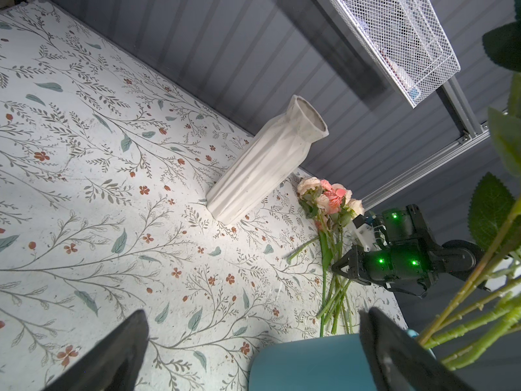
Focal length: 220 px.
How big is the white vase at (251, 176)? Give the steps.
True size ≈ 24.4 cm
Edges: (214, 217), (314, 109)
Apparent size = √((314 − 214)² + (217 − 109)²) = 147 px
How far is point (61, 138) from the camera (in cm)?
31.5
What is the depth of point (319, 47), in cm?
55.9
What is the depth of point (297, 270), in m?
0.493
